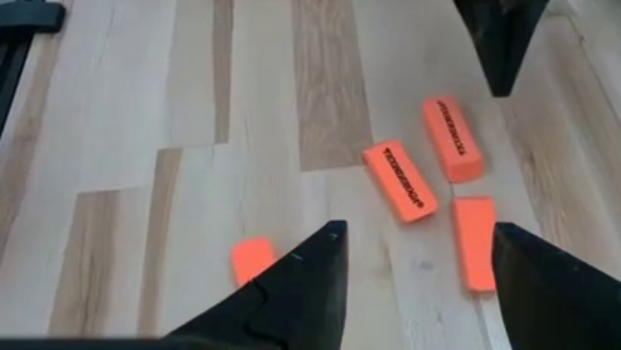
What's the minimum gripper opening that fits around the orange eraser at (396, 173)?

23 millimetres or so.

